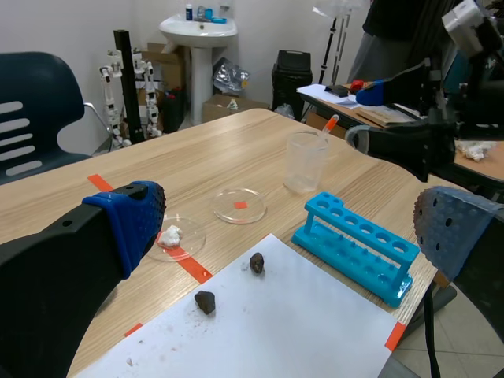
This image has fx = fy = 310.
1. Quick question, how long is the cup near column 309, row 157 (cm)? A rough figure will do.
around 11 cm
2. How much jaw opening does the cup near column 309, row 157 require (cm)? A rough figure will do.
around 7 cm
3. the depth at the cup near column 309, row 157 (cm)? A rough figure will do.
around 52 cm
